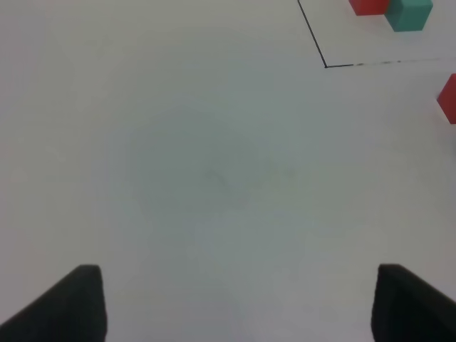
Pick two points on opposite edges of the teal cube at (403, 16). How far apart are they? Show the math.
Real size ≈ 5.3 cm
Opposite edges: (385, 16), (428, 16)
Size in pixels = 428 - 385 = 43 px
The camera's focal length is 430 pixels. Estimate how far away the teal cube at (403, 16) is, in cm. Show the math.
Distance = focal length · real size / size in pixels = 430 · 5.3 / 43 = 53.0 cm
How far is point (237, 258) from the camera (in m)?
0.36
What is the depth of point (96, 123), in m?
0.45
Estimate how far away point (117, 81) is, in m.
0.49
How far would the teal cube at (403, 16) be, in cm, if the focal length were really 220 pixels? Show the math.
Distance = focal length · real size / size in pixels = 220 · 5.3 / 43 = 27.1 cm
